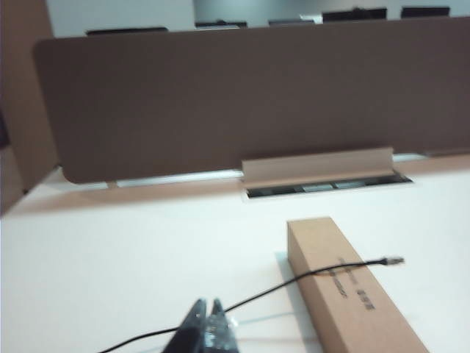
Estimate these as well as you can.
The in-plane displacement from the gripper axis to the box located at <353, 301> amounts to 11.9cm to the right and 18.9cm down.
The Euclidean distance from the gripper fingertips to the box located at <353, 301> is 27.9cm.
